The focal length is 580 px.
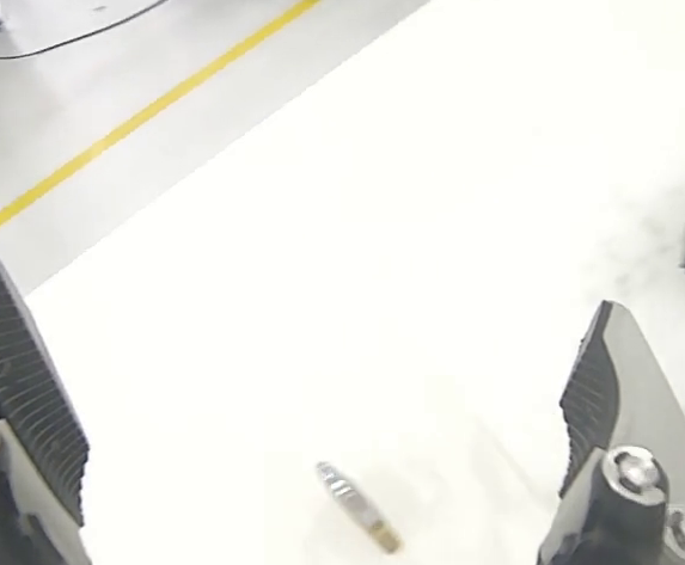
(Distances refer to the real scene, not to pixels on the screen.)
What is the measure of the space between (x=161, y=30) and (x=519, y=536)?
278.2 cm

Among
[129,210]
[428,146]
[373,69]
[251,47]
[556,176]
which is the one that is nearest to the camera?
[556,176]

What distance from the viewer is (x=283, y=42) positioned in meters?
2.124

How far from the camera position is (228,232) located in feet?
1.502

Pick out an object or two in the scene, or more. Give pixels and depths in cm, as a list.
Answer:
- padlock (359, 507): 27.2 cm

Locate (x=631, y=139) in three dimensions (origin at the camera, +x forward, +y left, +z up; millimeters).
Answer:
(400, -201, 100)

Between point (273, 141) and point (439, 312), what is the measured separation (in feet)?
0.803

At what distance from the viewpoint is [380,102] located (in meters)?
0.505

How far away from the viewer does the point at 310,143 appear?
0.498 m

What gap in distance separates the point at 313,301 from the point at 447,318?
0.305 feet

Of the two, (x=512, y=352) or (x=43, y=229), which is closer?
(x=512, y=352)

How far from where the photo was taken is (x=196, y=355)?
39.4cm

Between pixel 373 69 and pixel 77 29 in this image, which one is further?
pixel 77 29

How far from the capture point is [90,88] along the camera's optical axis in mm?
2425

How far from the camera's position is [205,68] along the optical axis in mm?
2218

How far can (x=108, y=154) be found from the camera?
203.2cm

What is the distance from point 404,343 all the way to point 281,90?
174.4cm

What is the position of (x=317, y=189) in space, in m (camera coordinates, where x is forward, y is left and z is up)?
(0.460, 0.020, 0.075)
